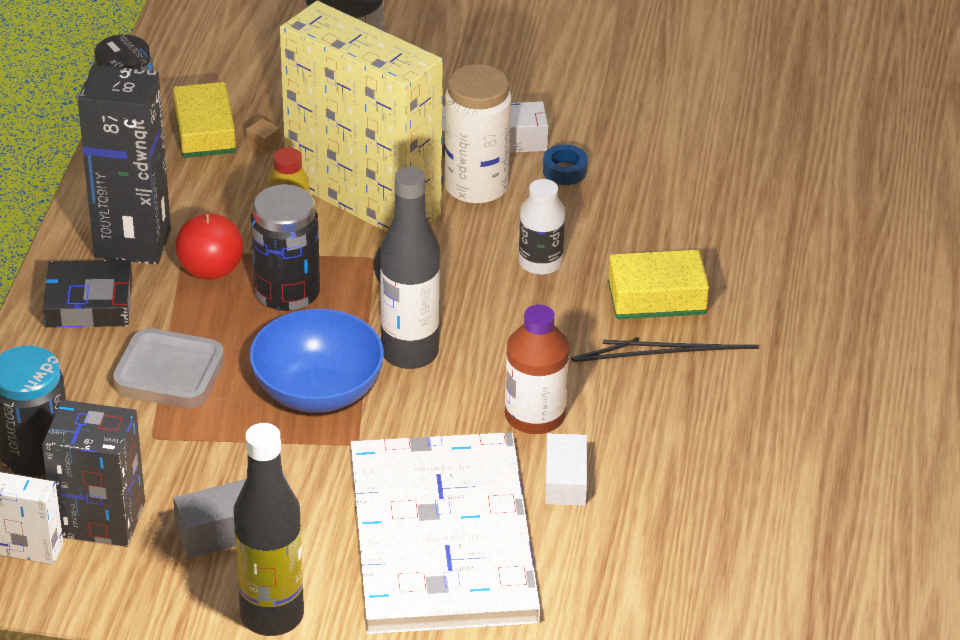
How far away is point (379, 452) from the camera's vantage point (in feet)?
8.460

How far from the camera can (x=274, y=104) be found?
3.033m

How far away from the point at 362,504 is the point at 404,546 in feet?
0.226

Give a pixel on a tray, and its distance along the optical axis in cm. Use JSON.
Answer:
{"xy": [169, 368], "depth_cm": 268.9}

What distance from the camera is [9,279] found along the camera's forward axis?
3.789 metres

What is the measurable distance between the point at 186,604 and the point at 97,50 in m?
0.718

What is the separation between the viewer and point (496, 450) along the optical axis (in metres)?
2.584

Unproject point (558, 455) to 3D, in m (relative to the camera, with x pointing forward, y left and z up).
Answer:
(2.569, -0.077, -0.133)

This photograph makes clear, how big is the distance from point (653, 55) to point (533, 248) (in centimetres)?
43.0

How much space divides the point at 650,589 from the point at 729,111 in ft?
2.498

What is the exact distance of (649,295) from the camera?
274.5 cm

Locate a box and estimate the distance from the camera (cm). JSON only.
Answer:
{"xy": [96, 471], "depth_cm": 244.3}

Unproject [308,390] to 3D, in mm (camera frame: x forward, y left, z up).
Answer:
(2666, 175, -72)

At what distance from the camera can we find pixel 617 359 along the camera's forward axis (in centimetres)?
271.7

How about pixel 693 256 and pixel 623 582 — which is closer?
pixel 623 582

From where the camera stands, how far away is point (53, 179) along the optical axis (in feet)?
13.003

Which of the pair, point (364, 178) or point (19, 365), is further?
point (364, 178)

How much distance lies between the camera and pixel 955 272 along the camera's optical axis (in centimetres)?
283.1
